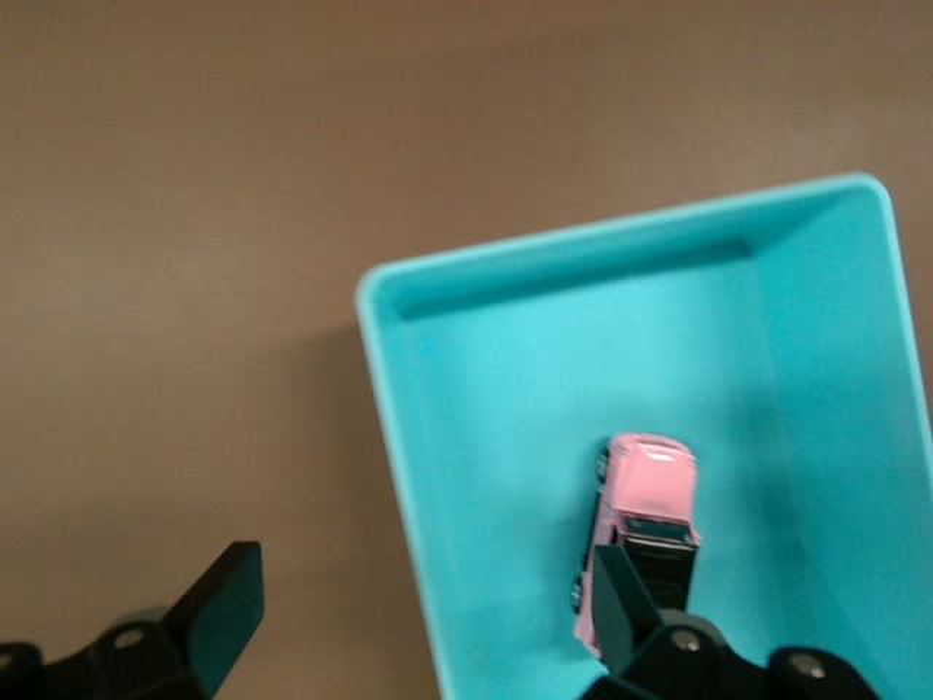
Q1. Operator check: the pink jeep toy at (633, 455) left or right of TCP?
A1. Right.

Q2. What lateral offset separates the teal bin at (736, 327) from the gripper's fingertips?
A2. 172 mm to the right.

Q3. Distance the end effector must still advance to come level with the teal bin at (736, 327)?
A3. 178 mm.

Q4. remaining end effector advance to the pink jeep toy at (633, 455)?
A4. 128 mm.

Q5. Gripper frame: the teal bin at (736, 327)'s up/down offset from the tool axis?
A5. 54 mm up.

